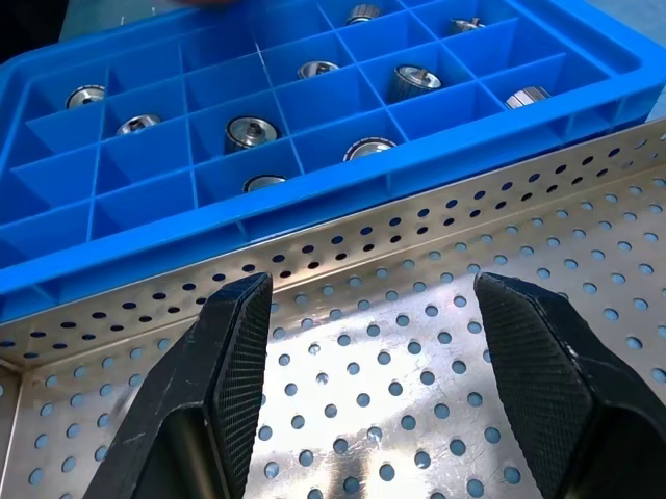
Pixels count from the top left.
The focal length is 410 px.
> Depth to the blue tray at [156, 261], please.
17.7 centimeters.
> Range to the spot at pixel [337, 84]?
It's about 26.0 centimeters away.
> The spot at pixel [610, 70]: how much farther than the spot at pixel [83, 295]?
Around 2.7 centimeters, I think.
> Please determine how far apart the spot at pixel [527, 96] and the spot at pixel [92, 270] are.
My estimate is 22.4 centimeters.
